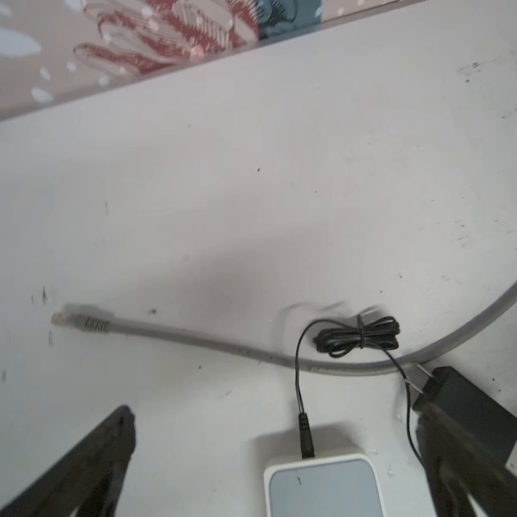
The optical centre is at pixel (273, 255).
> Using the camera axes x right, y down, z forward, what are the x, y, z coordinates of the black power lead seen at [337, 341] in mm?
(47, 61, 213)
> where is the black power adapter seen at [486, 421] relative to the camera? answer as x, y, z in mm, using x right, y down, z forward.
(132, 98, 179)
